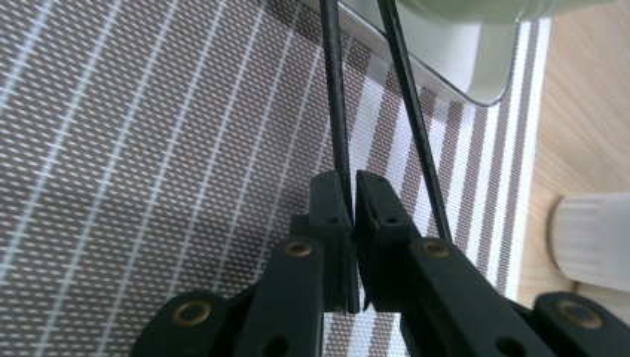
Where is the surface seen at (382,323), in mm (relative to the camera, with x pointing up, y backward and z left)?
(-63, -140, -29)

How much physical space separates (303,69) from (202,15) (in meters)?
0.04

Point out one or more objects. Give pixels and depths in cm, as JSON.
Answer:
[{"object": "striped mat", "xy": [149, 149], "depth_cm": 9.4}]

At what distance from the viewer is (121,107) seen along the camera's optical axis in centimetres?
9.0

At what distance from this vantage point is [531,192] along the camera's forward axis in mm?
214

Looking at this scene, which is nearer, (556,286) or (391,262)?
(391,262)

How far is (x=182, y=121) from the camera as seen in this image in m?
0.10

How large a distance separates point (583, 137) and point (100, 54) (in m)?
0.33

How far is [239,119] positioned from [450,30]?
0.13m

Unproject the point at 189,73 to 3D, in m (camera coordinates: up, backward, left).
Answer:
(0.033, -0.101, 0.039)

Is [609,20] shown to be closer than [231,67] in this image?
No

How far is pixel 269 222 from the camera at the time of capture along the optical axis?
0.11 m

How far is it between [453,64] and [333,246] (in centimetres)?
13.7

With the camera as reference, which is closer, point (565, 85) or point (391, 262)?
point (391, 262)

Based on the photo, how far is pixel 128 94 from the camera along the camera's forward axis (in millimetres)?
91

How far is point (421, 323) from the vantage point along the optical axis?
2.69 inches

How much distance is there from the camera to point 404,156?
151 mm

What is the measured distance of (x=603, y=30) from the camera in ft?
0.98
